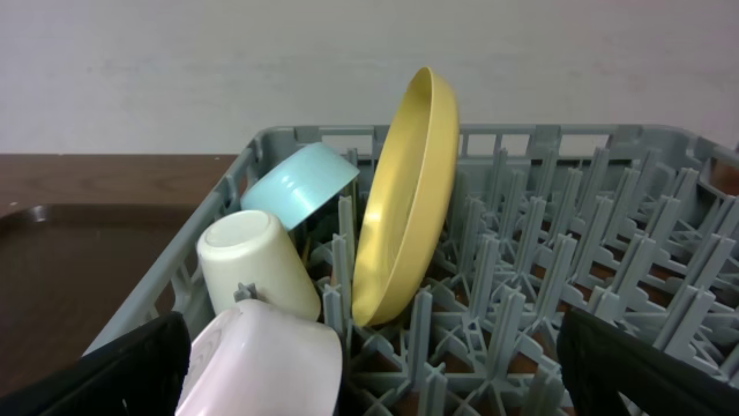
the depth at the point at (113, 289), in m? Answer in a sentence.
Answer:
The distance between the lens and the point at (113, 289) is 0.347 m.
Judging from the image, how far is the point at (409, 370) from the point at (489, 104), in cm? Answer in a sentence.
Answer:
The point at (489, 104) lies at a distance from the point at (409, 370) of about 45.0 cm.
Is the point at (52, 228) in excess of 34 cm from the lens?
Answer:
Yes.
